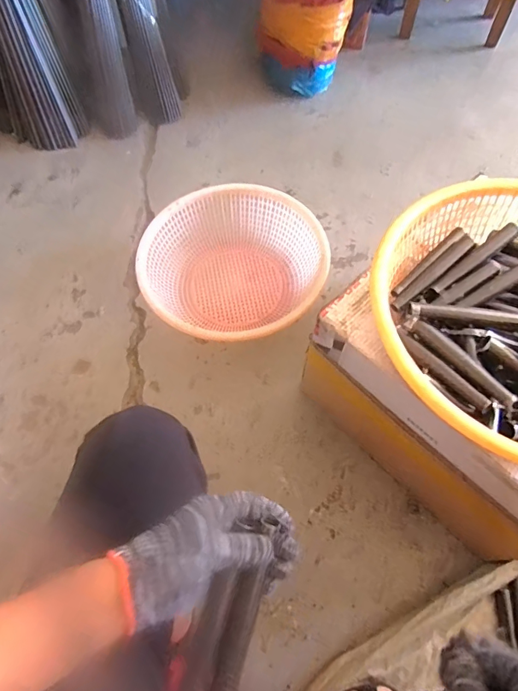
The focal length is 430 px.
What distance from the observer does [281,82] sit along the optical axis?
1.29 metres

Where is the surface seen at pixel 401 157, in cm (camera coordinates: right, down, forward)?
(39.3, -51.8, 118.9)

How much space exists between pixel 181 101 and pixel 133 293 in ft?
2.20

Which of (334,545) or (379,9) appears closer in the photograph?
(334,545)

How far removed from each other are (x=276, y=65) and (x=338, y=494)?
3.886ft

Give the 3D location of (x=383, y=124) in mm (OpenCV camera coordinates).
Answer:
(361, -638, 1250)

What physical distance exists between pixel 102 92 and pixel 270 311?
83.9 cm

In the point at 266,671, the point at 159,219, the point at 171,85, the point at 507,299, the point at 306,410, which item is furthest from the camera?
the point at 171,85

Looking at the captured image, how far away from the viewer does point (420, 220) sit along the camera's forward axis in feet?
2.00

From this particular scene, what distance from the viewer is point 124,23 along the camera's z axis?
114.2 centimetres

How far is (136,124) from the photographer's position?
1.28 m

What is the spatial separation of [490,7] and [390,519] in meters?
1.75

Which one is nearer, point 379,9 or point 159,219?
point 159,219

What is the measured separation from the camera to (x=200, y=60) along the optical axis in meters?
1.39

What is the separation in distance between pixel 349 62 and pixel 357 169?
1.731 feet

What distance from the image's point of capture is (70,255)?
1.08 m

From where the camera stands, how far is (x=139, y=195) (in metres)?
1.16

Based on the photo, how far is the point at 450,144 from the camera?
1177mm

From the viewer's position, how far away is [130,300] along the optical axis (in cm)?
102.3

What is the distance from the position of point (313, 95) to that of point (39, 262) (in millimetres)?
948

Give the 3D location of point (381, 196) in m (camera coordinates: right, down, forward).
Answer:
(0.326, -0.396, 1.148)

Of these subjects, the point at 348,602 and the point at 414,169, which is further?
the point at 414,169

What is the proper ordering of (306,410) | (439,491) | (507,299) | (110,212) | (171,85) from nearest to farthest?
(507,299) → (439,491) → (306,410) → (110,212) → (171,85)
